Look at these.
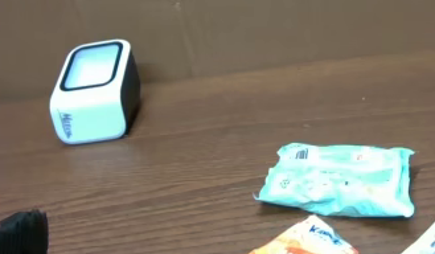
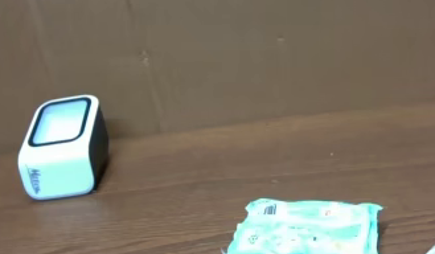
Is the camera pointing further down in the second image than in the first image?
no
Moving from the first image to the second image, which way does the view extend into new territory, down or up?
up
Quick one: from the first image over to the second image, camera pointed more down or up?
up
